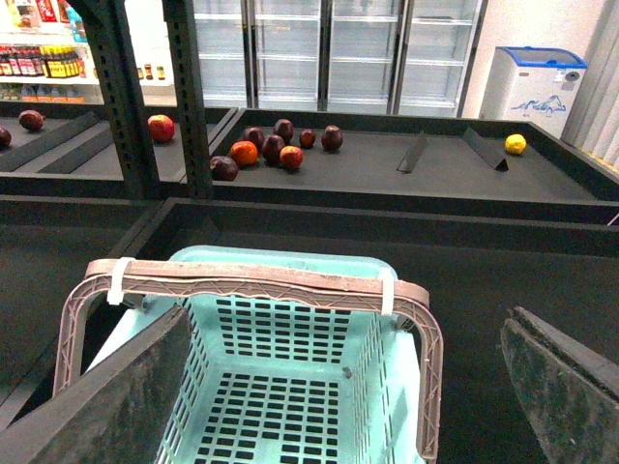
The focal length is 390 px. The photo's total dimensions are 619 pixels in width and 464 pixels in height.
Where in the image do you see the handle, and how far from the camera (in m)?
(260, 281), 0.291 m

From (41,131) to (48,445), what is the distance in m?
1.840

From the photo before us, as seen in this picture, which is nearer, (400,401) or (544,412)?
(544,412)

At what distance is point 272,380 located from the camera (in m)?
0.557

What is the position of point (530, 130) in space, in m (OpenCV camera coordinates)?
(0.914, -0.442, 1.584)

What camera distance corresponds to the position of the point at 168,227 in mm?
827

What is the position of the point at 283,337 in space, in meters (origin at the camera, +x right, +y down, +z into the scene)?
(-0.036, 0.143, 0.548)

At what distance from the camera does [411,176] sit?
4.151ft

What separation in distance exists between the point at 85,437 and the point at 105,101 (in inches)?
33.64

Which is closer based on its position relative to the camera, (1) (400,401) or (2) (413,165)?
(1) (400,401)

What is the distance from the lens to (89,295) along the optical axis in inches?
11.69

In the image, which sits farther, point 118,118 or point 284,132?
point 284,132

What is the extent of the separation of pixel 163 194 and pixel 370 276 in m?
0.672

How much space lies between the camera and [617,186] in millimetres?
1079

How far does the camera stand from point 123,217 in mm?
899

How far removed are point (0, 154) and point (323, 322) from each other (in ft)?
4.275

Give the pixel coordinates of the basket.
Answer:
(289,262)

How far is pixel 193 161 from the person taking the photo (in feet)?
2.734

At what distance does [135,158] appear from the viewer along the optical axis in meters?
0.847
